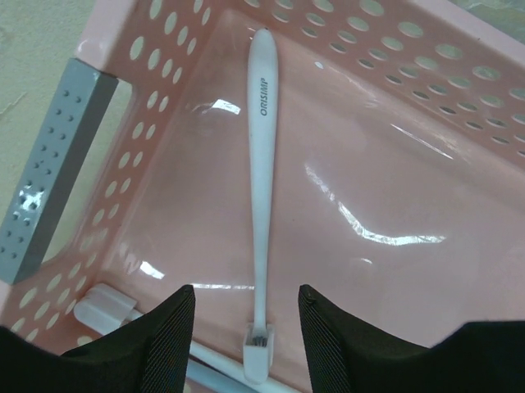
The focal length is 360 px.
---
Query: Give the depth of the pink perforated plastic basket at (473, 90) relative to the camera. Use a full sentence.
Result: The picture puts the pink perforated plastic basket at (473, 90) at a depth of 136 millimeters.
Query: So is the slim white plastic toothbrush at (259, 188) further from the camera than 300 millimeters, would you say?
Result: No
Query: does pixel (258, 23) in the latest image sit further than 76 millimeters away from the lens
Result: Yes
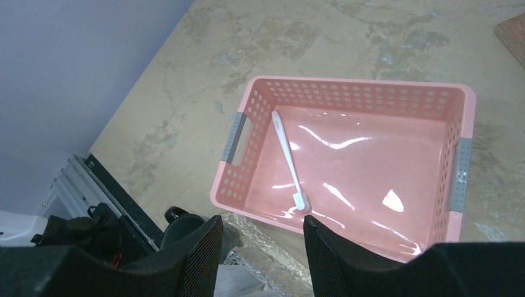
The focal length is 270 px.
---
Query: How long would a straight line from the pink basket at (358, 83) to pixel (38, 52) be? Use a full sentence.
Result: distance from the pink basket at (358, 83) to pixel (38, 52) is roughly 623 millimeters
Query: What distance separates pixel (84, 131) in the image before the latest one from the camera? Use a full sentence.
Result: The depth of pixel (84, 131) in the image before the latest one is 114 millimeters.
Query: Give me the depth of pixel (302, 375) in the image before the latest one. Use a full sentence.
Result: The camera is separated from pixel (302, 375) in the image before the latest one by 214 millimeters.
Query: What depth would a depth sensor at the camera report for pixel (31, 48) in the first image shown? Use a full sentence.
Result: Pixel (31, 48) in the first image shown is at a depth of 184 millimeters.
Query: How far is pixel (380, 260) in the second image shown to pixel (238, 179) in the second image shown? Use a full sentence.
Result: The 3D distance between pixel (380, 260) in the second image shown and pixel (238, 179) in the second image shown comes to 356 millimeters.
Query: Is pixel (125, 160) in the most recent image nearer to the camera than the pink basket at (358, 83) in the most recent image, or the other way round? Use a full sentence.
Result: Between the pink basket at (358, 83) in the most recent image and pixel (125, 160) in the most recent image, the one closer to the camera is the pink basket at (358, 83) in the most recent image.
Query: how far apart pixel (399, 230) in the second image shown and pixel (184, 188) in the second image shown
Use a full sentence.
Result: Between pixel (399, 230) in the second image shown and pixel (184, 188) in the second image shown, the distance is 371 millimeters.
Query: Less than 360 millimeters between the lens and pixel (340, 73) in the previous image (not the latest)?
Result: Yes
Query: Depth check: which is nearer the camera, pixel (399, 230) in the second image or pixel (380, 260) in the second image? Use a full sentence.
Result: Between pixel (399, 230) in the second image and pixel (380, 260) in the second image, the one more in the foreground is pixel (380, 260) in the second image.
